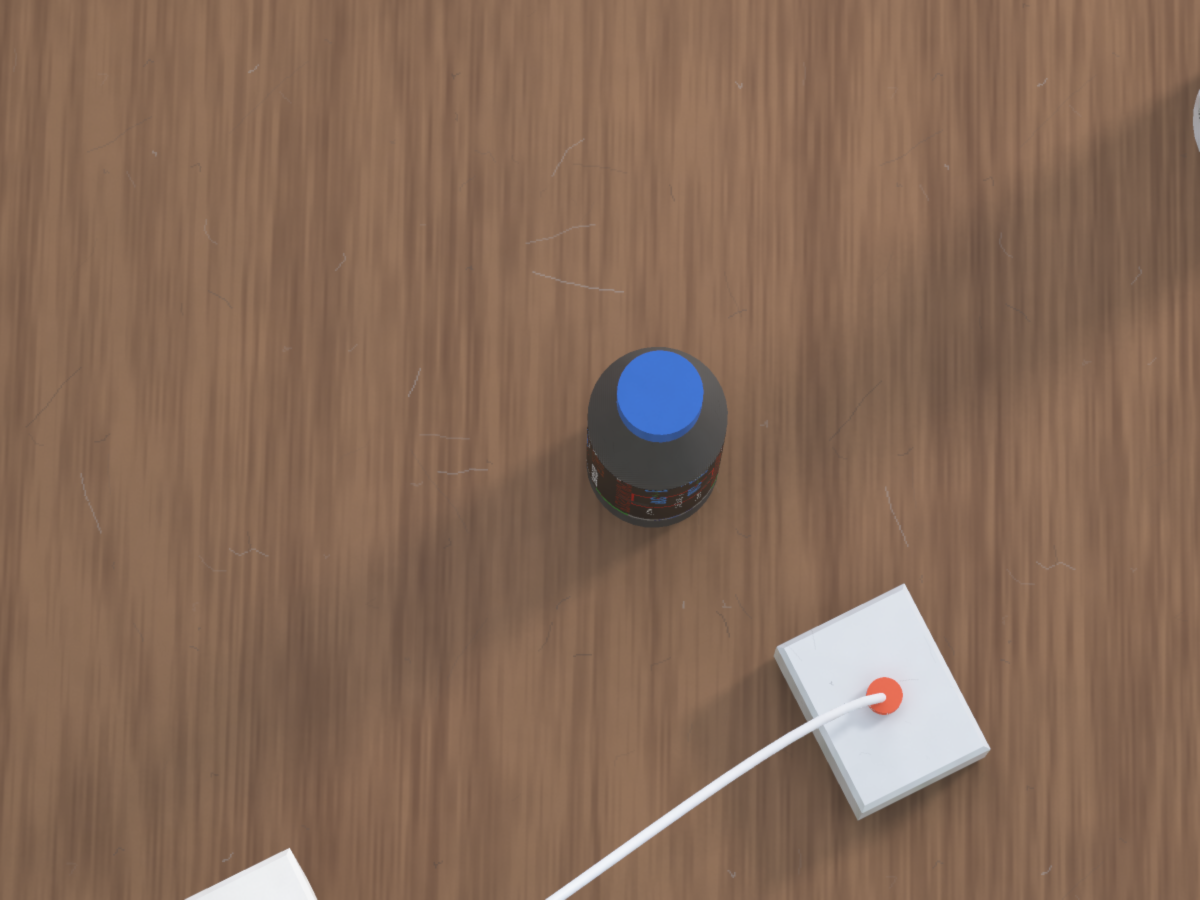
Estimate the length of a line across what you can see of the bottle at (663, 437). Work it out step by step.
Real span ≈ 4.8 cm
Endpoints: (587, 432), (723, 441)
Span in the image = √((723 − 587)² + (441 − 432)²) = 136 px
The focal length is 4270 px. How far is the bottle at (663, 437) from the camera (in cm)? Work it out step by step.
Distance from the camera = focal length × real span ÷ span in the image = 4270 × 4.8 ÷ 136 = 150.7 cm
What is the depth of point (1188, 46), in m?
1.639
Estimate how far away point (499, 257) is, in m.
1.620
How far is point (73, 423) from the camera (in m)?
1.606
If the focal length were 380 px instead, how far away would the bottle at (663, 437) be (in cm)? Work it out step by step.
Distance from the camera = focal length × real span ÷ span in the image = 380 × 4.8 ÷ 136 = 13.4 cm
